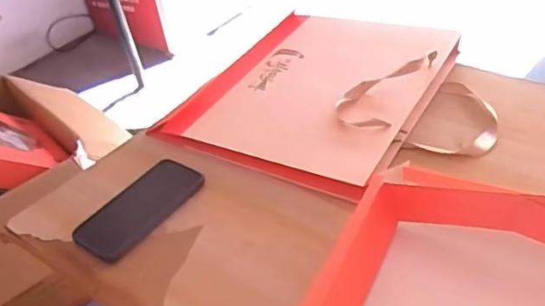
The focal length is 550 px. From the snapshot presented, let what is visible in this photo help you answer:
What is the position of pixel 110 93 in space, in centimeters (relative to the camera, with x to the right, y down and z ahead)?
(-63.2, -23.1, 216.4)

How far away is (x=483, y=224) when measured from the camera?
1.748ft

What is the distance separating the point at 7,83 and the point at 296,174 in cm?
105.1

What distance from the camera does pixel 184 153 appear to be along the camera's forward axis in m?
0.73

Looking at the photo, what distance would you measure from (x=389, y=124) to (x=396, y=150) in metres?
0.04

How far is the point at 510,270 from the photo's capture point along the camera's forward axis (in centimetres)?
51.8

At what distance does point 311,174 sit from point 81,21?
197.5cm

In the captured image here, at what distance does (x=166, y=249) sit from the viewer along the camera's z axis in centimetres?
63.2

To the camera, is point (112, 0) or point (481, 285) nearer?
point (481, 285)

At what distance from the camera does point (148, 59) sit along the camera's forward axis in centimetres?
225.1

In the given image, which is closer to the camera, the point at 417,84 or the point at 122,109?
the point at 417,84

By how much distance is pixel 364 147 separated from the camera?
683 millimetres

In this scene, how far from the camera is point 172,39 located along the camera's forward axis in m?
2.32

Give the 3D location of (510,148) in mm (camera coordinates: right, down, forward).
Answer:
(306, -5, 695)

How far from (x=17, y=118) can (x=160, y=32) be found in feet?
3.12

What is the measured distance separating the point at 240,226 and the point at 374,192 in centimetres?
16.8

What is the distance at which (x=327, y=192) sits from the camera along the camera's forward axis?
66.3 centimetres

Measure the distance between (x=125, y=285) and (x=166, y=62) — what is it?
70.68 inches

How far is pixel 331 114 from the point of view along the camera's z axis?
2.398 ft

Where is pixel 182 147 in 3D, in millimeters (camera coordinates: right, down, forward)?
(-121, -8, 743)

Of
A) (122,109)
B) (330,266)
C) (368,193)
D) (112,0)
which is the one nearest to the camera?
(330,266)

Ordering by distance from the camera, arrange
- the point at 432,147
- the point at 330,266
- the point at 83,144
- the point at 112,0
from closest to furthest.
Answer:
the point at 330,266 < the point at 432,147 < the point at 83,144 < the point at 112,0

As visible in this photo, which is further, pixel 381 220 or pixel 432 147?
pixel 432 147
